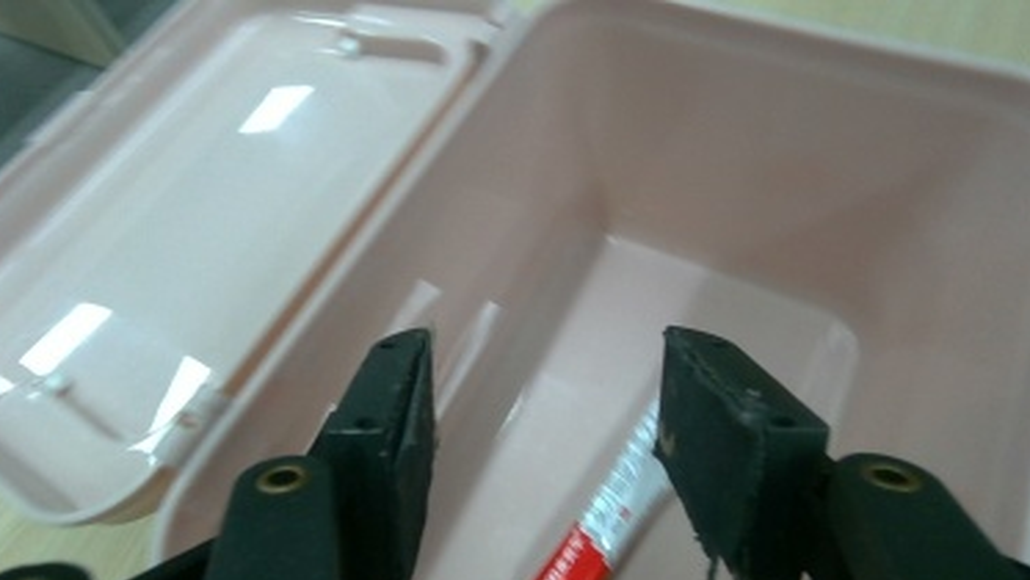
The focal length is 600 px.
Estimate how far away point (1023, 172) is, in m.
0.165
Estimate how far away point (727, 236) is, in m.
0.266
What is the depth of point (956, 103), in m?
0.171
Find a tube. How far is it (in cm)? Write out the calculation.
Pixel: (628, 498)
Endpoints: (579, 522), (622, 551)
Apparent span = sqrt((622 - 579)**2 + (551 - 522)**2) = 52 px
Actual span ~ 1.9 cm
Depth = focal length * actual span / apparent span = 600 * 1.9 / 52 = 21.9 cm
